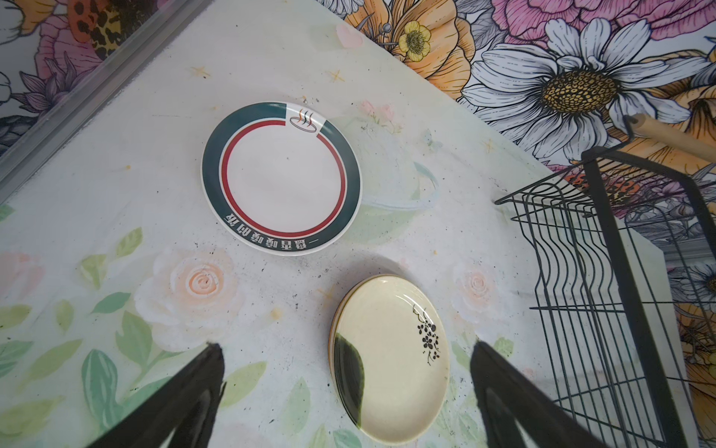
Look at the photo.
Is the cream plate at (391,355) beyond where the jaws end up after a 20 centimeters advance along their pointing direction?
nope

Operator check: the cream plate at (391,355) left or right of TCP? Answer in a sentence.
The lateral correction needed for the cream plate at (391,355) is to the right.

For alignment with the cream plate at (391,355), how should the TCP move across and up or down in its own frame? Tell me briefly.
It's 5.3 centimeters to the right and 18.3 centimeters down.

